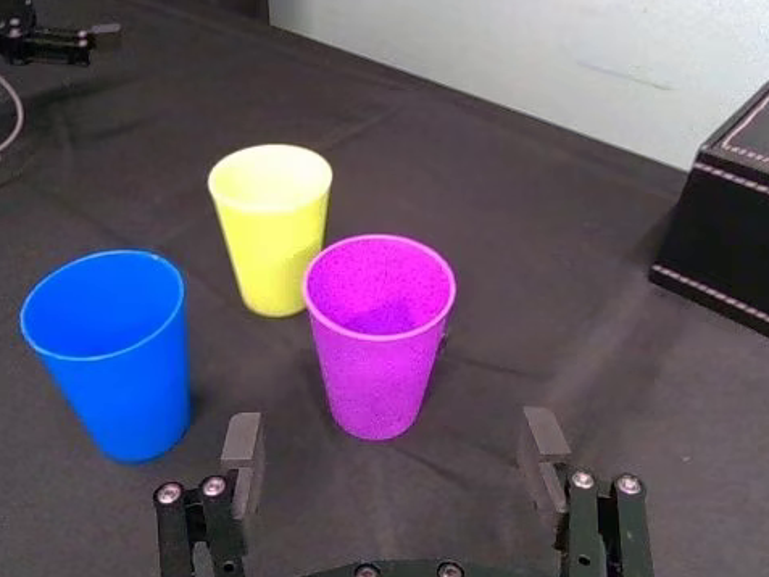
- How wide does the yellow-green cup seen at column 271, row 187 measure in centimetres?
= 5.2
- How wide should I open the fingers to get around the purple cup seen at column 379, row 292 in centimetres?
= 5.4
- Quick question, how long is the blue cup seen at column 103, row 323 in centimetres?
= 9.1
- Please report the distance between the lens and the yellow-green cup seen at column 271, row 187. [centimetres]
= 36.7
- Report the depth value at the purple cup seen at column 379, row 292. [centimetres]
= 30.9
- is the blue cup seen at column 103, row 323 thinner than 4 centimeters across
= No
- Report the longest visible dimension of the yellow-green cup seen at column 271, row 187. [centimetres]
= 9.6
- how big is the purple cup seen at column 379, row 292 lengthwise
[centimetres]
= 9.3
